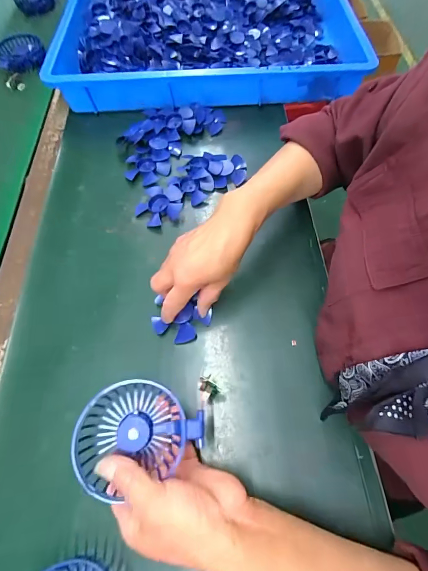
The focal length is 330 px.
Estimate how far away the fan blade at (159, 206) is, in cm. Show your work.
Edges: (136, 206), (183, 206)
Physical size: about 6.9 cm
Size in the image = 183 - 136 = 47 px
Depth = focal length * physical size / size in the image = 330 * 6.9 / 47 = 48.4 cm
